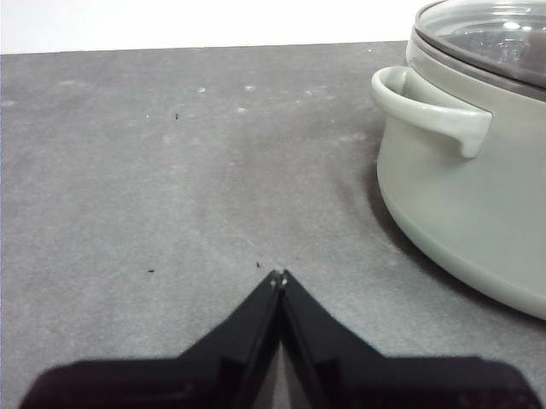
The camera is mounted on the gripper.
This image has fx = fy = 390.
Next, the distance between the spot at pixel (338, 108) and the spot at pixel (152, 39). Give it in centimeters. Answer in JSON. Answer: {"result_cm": 39}
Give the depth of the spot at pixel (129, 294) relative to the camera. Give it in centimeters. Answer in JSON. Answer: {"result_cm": 25}
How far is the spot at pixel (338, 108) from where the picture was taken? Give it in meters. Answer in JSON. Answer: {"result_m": 0.48}
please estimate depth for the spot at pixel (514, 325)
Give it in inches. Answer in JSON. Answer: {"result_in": 9}
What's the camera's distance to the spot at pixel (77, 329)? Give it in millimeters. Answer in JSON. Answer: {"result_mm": 225}
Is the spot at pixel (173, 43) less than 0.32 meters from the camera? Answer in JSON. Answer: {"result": false}
